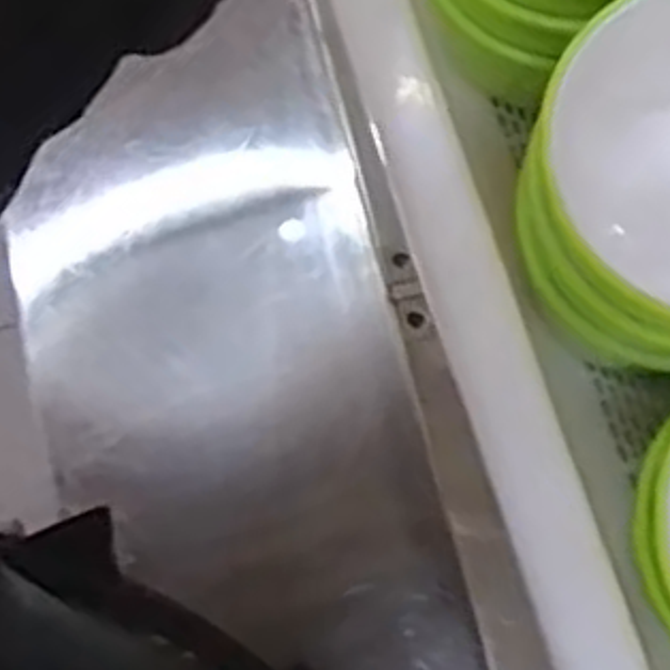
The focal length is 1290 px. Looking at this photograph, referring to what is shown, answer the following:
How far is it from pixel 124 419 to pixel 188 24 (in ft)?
1.29

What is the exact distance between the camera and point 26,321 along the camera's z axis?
24.71 inches

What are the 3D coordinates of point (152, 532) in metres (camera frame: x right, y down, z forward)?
(-0.084, 0.090, 0.615)

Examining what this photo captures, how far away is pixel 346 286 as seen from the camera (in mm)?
623

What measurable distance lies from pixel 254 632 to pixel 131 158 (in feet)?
0.75

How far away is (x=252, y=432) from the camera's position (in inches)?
24.52

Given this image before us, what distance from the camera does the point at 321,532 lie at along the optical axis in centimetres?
58.9

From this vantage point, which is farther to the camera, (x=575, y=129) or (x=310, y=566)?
(x=310, y=566)

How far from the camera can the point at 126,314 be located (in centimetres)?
63.4

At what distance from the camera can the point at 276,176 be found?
0.63 m

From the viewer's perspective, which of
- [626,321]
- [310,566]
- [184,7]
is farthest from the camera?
[310,566]

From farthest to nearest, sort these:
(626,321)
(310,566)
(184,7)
1. (310,566)
2. (626,321)
3. (184,7)

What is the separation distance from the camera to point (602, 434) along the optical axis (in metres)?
0.49

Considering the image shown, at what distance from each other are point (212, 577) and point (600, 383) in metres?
0.20

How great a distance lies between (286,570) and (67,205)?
0.666 feet

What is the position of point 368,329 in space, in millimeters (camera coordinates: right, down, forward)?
(16, -3, 618)

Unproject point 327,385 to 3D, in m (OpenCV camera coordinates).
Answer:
(-0.003, 0.023, 0.621)

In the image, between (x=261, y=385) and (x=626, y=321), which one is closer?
(x=626, y=321)

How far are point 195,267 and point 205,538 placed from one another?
0.13 m

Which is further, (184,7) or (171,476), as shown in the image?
(171,476)

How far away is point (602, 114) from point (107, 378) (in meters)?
0.30

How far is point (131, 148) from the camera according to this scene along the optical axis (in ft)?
2.06

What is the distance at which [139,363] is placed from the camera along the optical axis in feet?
2.08
